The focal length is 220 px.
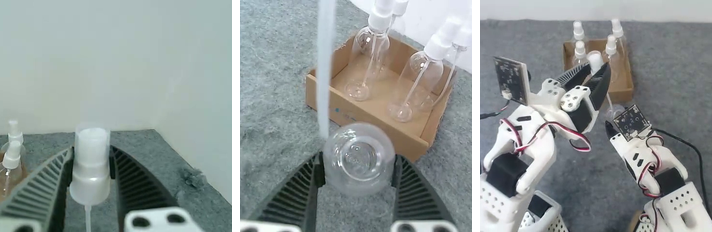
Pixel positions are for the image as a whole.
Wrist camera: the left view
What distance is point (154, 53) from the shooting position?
1.928 ft

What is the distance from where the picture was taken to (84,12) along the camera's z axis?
1.441ft

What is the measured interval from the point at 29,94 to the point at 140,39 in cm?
29.8

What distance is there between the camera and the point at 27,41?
1.399 ft

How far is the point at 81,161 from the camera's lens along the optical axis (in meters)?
0.120

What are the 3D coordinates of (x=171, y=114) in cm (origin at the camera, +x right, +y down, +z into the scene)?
(19.1, -0.6, 76.9)

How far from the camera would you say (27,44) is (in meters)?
0.431

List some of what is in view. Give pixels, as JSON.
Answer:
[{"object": "dip tube", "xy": [88, 219]}]

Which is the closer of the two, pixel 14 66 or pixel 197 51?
pixel 14 66

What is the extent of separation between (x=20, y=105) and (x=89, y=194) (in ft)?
1.454

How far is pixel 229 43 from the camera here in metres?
0.628

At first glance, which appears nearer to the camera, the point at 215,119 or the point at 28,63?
the point at 28,63

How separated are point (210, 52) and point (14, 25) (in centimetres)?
53.7

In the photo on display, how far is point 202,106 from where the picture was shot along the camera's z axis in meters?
0.690

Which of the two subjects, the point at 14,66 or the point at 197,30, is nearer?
the point at 14,66

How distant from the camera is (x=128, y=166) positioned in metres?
0.106

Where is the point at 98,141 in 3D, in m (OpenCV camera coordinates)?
(-0.009, 0.014, 0.117)

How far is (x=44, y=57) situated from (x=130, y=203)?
17.42 inches
